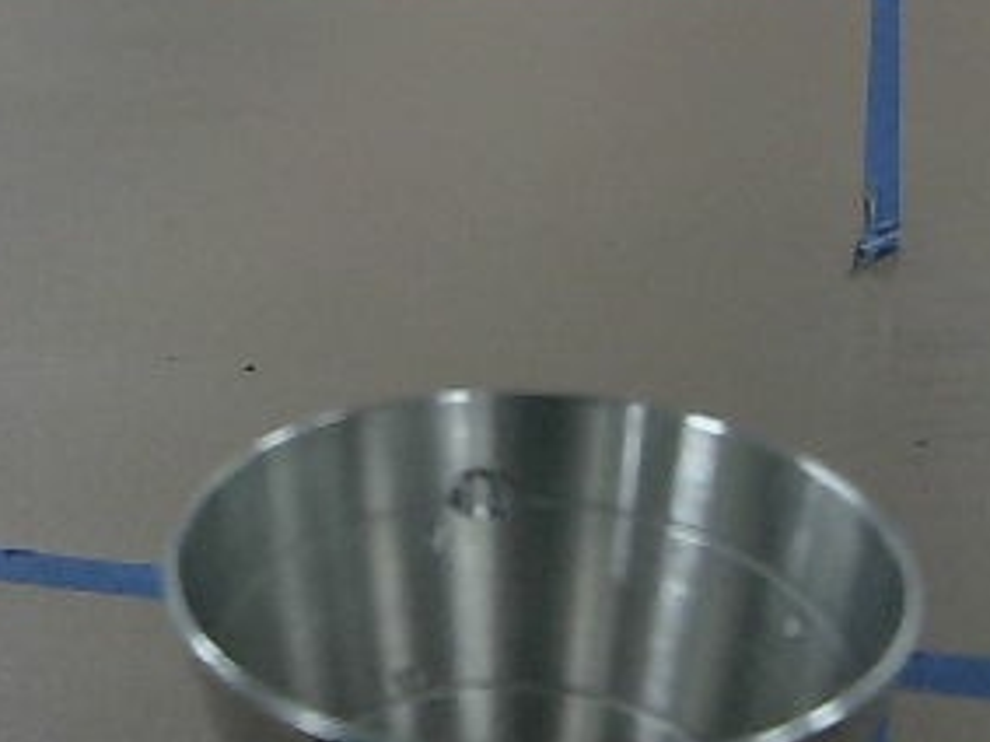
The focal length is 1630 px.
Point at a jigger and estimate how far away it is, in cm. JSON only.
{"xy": [543, 691], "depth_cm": 22.7}
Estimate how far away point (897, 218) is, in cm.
43.5
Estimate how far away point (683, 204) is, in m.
0.457
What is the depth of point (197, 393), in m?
0.385
